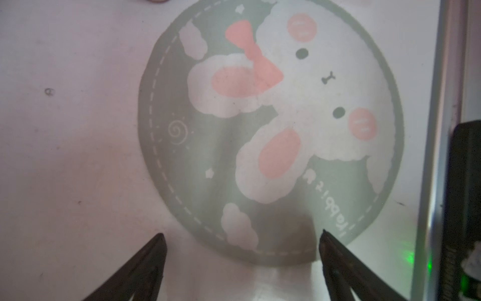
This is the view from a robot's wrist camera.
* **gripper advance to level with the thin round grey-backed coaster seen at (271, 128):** 3.9cm.
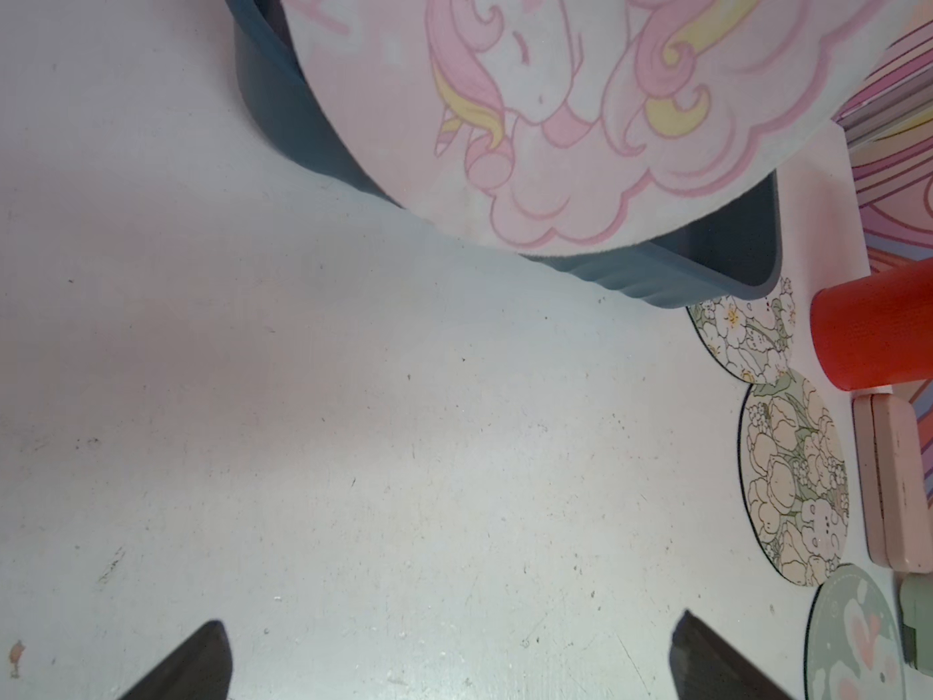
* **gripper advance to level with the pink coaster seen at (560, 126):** 10.8cm.
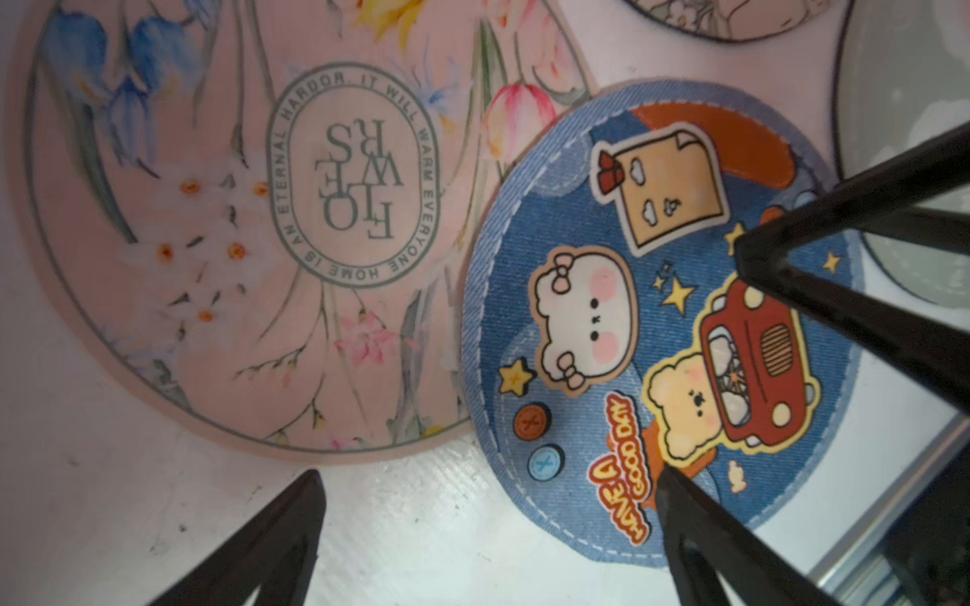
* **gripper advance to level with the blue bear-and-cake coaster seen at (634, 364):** 4.5cm.
